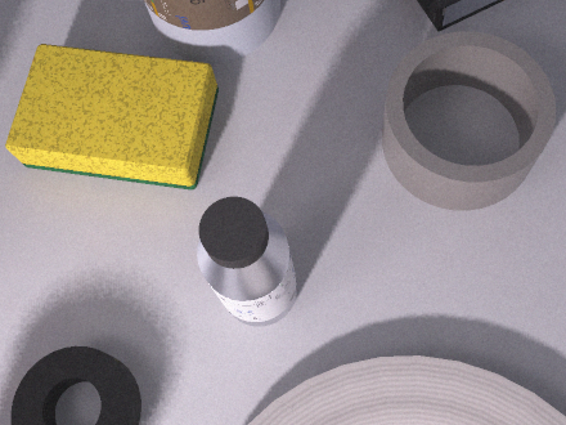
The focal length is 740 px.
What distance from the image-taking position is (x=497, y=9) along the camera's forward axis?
490mm

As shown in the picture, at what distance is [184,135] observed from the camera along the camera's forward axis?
17.40 inches

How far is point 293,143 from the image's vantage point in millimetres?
469

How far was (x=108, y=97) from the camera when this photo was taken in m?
0.454

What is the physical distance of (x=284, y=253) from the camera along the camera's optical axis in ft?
1.175

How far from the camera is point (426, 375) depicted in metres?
0.402

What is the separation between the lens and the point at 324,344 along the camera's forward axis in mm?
428

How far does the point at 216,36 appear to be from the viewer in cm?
46.2

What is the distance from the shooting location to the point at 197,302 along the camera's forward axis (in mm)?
441

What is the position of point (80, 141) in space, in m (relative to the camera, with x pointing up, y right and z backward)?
(0.043, -0.121, -0.446)

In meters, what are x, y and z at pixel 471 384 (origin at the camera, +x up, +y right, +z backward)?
(-0.092, 0.101, -0.399)

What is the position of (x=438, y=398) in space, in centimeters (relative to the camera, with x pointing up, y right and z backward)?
(-10.0, 8.3, -40.1)
